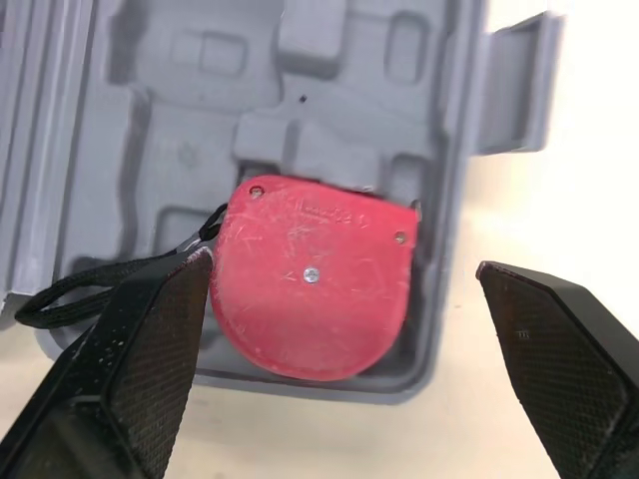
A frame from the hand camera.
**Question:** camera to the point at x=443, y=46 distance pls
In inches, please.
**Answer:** 5 in

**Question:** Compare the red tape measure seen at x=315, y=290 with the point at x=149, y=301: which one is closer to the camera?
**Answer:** The point at x=149, y=301

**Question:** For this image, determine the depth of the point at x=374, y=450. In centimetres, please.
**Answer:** 14 cm

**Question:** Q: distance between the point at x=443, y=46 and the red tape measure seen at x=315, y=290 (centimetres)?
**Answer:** 9 cm

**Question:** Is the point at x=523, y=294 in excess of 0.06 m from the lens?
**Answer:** Yes

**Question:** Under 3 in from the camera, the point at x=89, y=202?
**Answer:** No

